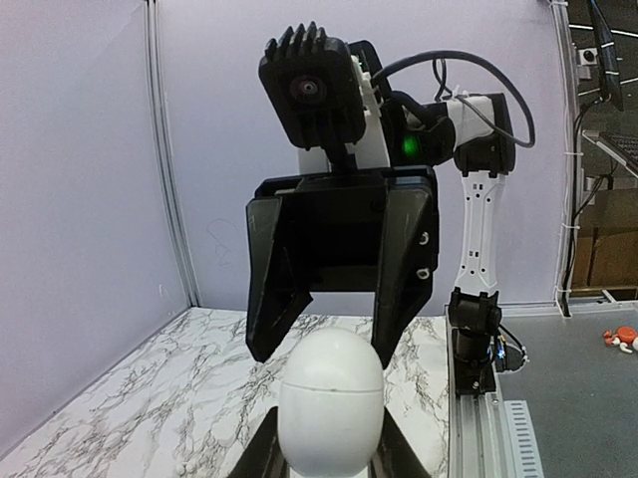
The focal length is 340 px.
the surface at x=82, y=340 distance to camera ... 23.3 inches
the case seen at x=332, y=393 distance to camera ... 2.4 inches
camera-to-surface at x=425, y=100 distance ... 25.3 inches
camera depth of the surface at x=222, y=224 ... 34.7 inches
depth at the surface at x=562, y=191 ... 23.7 inches
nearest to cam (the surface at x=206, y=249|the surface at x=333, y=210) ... The surface at x=333, y=210
